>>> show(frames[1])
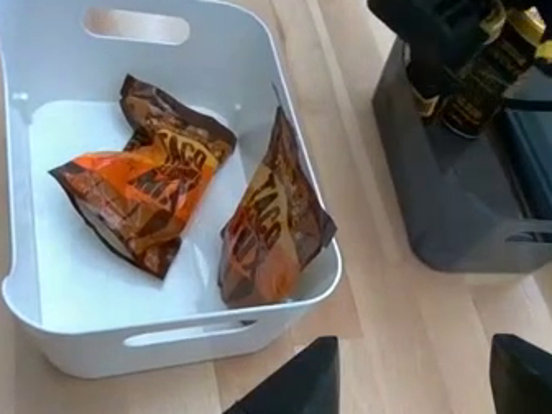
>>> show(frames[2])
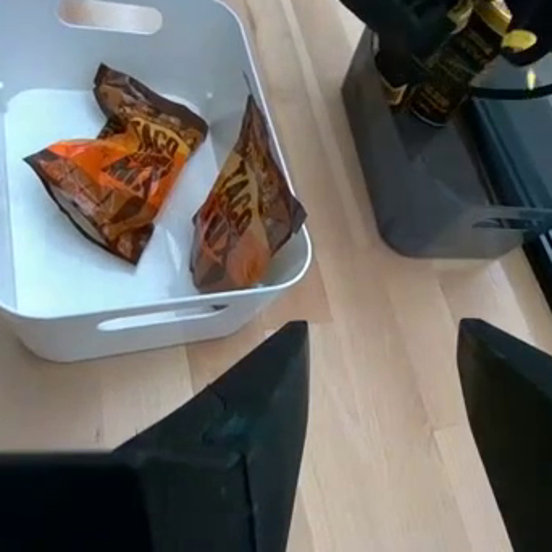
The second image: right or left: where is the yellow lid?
right
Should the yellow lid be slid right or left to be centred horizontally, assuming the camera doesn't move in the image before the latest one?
left
